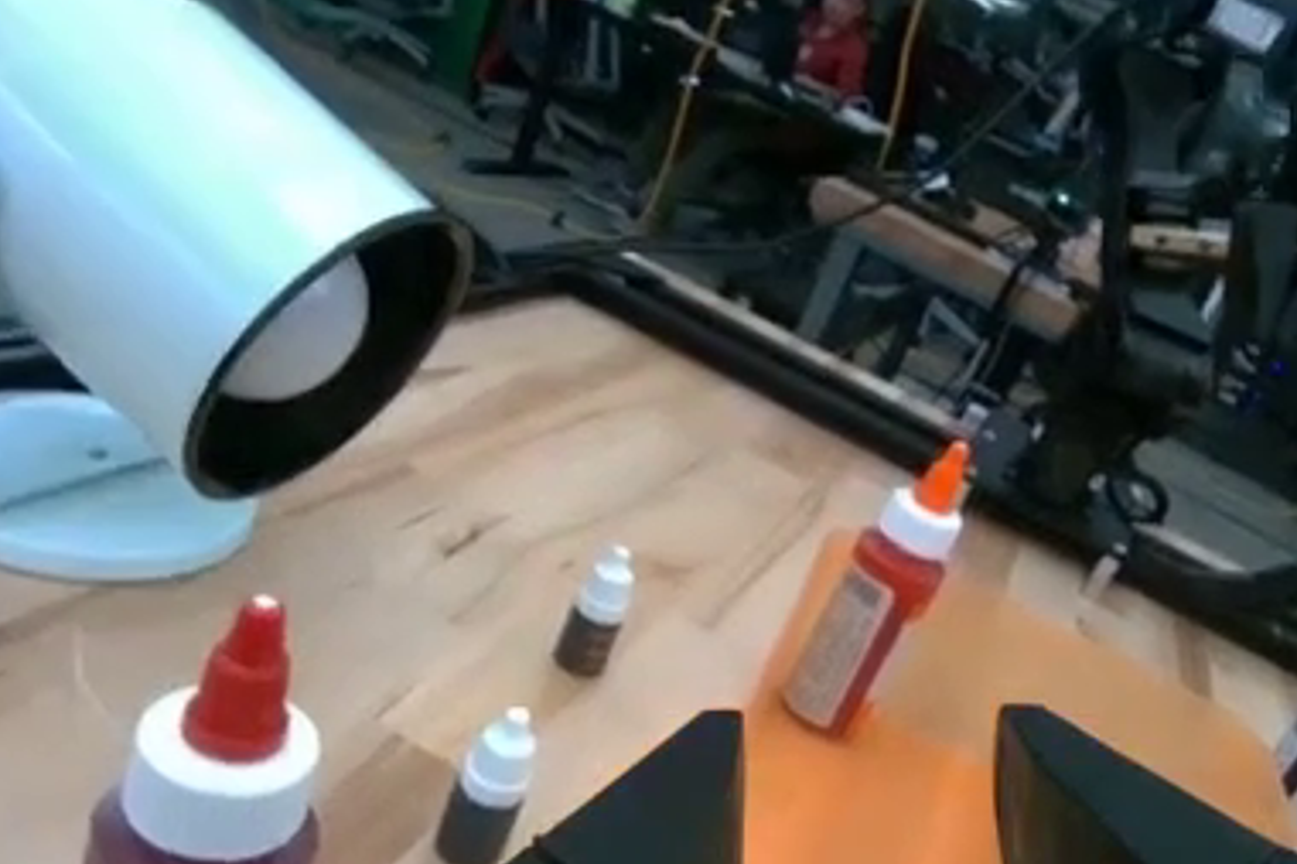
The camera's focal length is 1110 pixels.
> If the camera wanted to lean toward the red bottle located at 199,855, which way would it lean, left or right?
left
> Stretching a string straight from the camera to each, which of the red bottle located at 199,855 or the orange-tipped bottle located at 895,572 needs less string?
the red bottle
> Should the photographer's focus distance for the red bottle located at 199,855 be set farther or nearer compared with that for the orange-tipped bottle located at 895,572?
nearer
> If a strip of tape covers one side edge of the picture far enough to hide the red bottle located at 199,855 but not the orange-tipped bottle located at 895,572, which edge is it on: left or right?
left
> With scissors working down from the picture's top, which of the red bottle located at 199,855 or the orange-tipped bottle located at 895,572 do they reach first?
the orange-tipped bottle
